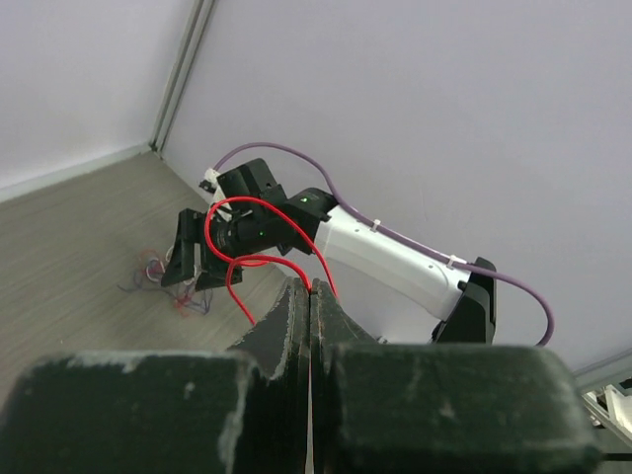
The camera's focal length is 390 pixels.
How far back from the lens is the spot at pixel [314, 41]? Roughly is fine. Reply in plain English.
Close to 69 cm.

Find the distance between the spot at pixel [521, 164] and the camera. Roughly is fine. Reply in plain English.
Approximately 63 cm.

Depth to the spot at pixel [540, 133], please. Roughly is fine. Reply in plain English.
That's 60 cm.

